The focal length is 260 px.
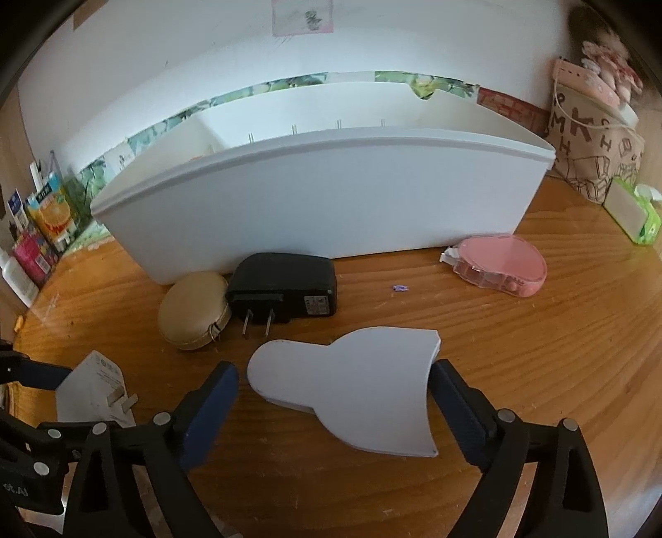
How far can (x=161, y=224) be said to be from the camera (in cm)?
11.9

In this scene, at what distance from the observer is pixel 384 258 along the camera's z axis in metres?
0.17

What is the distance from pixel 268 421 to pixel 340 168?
12.6 cm

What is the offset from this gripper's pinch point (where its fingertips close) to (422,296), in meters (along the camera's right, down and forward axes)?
(0.051, -0.034, 0.018)

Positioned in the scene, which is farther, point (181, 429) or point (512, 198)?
point (512, 198)

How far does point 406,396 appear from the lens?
0.10 m

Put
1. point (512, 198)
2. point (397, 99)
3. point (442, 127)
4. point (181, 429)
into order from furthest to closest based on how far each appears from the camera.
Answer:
1. point (397, 99)
2. point (442, 127)
3. point (512, 198)
4. point (181, 429)

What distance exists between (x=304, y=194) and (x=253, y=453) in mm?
129

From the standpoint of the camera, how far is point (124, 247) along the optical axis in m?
0.13

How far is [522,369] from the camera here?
0.363 feet

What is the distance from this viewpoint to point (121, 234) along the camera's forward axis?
0.12 m

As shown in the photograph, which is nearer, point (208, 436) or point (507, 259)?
point (208, 436)

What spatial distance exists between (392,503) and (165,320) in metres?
0.16

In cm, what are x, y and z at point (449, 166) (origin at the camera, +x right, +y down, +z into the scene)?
(6.0, -6.6, 11.2)

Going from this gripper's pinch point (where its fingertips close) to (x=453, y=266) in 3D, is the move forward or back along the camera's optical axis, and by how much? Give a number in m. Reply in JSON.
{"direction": "forward", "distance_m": 0.022}

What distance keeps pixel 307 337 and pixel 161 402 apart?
0.320 feet

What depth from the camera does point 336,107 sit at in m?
0.27

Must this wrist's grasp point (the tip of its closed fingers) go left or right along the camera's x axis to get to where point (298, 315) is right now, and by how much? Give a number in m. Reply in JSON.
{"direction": "left", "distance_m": 0.021}

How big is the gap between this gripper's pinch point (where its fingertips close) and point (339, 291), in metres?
0.04

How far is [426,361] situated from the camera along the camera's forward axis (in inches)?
4.06

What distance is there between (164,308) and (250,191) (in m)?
0.09

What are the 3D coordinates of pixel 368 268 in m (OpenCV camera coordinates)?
(0.021, -0.015, 0.163)

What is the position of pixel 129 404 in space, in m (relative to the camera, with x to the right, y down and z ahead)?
(-0.126, 0.068, 0.107)

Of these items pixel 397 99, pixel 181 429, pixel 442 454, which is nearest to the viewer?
pixel 181 429

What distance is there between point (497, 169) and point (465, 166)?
23 mm

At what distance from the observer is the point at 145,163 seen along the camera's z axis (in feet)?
0.52
